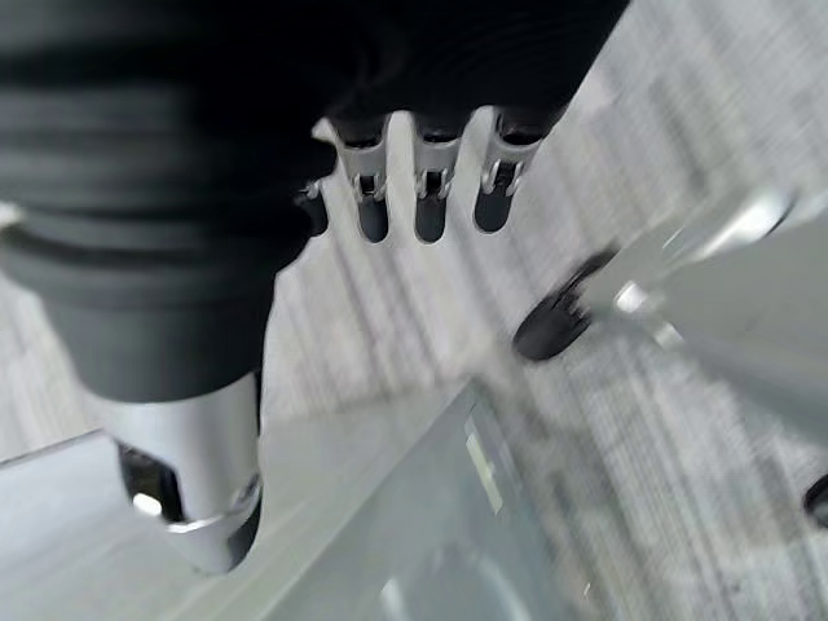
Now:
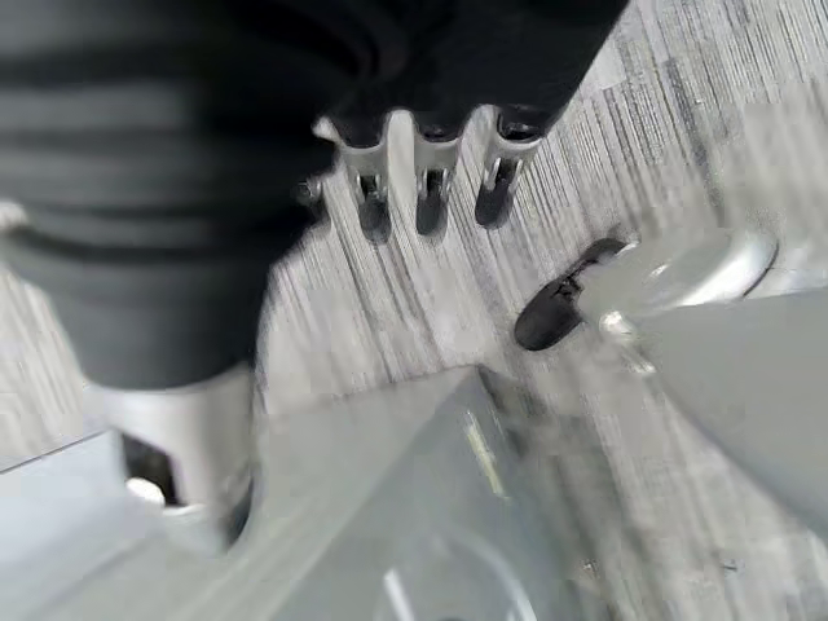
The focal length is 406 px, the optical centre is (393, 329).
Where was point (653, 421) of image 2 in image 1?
[653, 435]
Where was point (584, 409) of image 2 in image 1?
[584, 424]
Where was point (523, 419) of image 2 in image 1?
[522, 434]
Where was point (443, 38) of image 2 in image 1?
on the gripper
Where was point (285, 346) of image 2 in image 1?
[279, 359]
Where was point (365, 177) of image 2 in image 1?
on the gripper
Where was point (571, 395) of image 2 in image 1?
[570, 409]
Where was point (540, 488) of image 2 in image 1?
[539, 506]
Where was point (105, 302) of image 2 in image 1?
on the gripper
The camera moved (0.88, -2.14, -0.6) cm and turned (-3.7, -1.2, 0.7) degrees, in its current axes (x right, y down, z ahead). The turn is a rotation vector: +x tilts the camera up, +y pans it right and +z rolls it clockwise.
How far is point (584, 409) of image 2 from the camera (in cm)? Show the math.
In image 1: (584, 424)
Lens distortion: small
With the camera's turn undone = (584, 424) rotated by (3.7, 1.2, -0.7) degrees = (593, 395)
Parallax in y = 395 - 409 = -14 px
Pixels from centre = 395 - 329 = 66 px
Depth = (focal length * move down - pixels from centre * move ahead) / parallax = (406 * (-2.14) - 66 * (-0.6)) / (-14) = (-868.84 - (-39.6)) / (-14) = -829.24 / (-14) = 59.2 cm
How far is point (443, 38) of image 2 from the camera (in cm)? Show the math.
In image 1: it moves with the camera, so can't triangulate
Depth by eye ~ 6.8 cm
